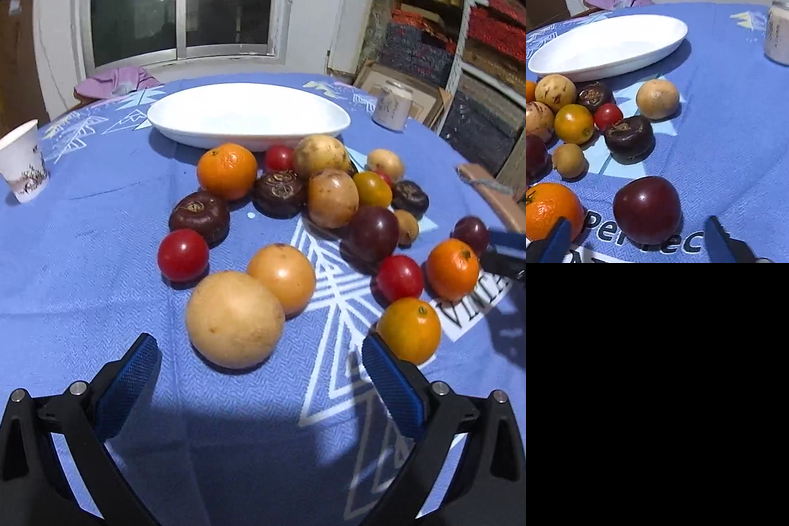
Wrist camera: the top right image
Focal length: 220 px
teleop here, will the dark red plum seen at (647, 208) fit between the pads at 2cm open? no
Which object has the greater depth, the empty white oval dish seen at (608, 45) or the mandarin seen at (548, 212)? the empty white oval dish
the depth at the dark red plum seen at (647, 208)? about 11.6cm
